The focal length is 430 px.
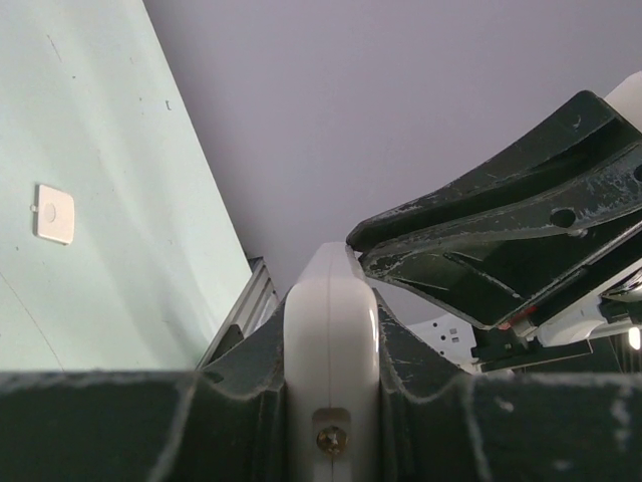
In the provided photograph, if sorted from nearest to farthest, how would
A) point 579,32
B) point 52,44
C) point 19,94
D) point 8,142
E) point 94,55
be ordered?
point 8,142 < point 19,94 < point 52,44 < point 94,55 < point 579,32

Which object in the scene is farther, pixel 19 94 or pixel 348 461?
pixel 19 94

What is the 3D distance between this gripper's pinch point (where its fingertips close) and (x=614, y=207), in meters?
0.109

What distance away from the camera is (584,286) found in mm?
185

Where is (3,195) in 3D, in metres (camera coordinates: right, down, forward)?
(-0.251, -0.036, 0.352)

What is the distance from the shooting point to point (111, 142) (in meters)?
0.500

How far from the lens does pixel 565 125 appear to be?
0.178 metres

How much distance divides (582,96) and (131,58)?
0.572m

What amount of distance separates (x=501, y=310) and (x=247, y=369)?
0.149 meters

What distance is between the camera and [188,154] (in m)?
0.671

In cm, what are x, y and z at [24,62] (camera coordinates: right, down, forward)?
(-27.1, -16.3, 40.6)

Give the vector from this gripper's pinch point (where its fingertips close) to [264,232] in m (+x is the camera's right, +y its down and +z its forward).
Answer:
(-0.112, -0.035, 0.673)

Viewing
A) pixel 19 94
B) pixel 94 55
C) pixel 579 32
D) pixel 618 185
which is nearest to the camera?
pixel 618 185

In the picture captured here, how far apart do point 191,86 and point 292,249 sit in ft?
1.098

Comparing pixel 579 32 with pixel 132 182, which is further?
pixel 579 32

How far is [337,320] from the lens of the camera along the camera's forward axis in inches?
2.79

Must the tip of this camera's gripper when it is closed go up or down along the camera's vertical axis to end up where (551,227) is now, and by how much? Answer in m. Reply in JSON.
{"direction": "up", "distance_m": 0.024}

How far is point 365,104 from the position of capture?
71.7cm

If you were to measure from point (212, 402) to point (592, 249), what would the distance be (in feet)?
0.576

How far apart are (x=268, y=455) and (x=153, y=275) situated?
486 mm

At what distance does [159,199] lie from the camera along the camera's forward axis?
1.862 ft

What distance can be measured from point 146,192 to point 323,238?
13.90 inches

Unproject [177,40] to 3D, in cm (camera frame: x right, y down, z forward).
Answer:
(-23.4, -32.6, 71.1)

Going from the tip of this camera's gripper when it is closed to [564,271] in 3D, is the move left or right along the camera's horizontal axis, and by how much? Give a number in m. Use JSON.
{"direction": "right", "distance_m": 0.097}

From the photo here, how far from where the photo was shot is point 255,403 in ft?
0.205

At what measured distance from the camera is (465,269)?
0.186 m
